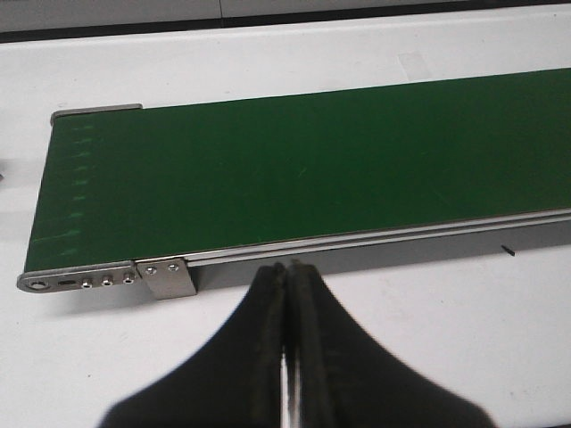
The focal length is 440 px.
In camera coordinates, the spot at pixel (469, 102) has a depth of 39.9 cm.
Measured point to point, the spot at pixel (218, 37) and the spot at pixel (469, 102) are 31.7 cm apart.
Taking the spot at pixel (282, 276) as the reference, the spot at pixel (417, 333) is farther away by 24.5 cm.
